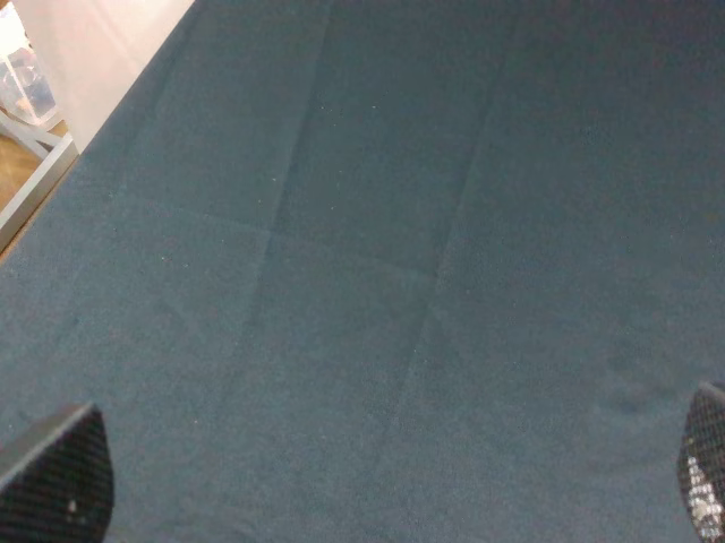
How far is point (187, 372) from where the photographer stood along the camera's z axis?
14.23 inches

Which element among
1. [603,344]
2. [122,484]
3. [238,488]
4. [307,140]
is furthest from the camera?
[307,140]

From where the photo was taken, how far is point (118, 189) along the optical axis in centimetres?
41.5

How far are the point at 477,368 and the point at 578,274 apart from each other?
0.09 meters

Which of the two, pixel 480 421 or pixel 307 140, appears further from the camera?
pixel 307 140

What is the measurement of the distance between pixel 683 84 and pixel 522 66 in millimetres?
119

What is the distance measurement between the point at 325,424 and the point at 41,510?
0.27 metres

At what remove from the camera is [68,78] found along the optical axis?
649 millimetres

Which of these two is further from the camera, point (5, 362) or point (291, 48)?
point (291, 48)

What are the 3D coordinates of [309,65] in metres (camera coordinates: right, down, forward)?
(-0.041, -0.148, 0.483)

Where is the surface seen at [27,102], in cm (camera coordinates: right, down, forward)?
(-52.7, -26.8, 107.2)

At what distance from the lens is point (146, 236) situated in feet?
1.31

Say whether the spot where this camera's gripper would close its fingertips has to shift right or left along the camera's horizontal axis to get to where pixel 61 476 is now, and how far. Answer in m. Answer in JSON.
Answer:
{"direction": "left", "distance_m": 0.045}

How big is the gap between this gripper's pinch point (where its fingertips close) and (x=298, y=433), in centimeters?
23.5

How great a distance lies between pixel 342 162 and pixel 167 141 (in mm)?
111

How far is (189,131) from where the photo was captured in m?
0.44

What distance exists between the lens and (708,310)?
410 millimetres

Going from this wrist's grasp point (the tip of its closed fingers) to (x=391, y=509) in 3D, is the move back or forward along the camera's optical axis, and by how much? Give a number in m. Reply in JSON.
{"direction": "forward", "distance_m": 0.212}

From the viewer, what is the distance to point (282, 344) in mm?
374

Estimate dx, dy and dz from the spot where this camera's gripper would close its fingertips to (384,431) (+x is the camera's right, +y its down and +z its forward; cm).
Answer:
(0.5, 5.0, 23.1)

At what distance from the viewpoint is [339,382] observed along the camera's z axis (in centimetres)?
36.6

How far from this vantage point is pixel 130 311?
14.80 inches

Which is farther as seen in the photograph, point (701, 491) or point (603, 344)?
point (603, 344)

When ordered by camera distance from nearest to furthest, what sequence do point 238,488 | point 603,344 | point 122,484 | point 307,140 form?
point 122,484 → point 238,488 → point 603,344 → point 307,140

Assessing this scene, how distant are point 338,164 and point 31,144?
84.3 cm

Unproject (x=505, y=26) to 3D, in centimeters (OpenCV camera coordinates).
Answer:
(10.3, -18.8, 52.2)

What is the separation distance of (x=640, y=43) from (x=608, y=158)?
4.85 inches
